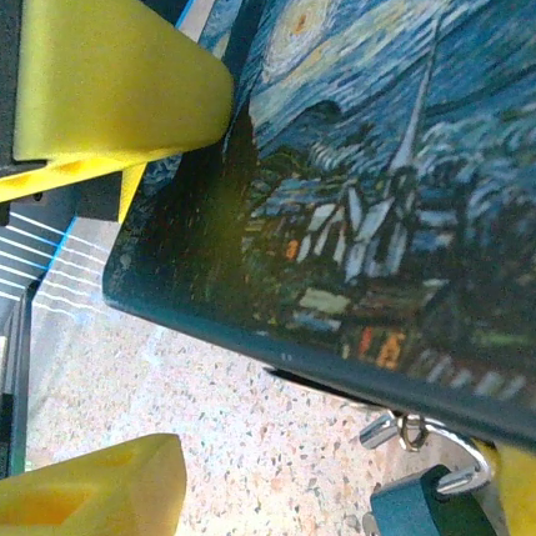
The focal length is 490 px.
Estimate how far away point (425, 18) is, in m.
0.061
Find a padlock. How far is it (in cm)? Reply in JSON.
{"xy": [426, 530], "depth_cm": 9.9}
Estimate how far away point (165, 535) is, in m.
0.085
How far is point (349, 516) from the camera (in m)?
0.135
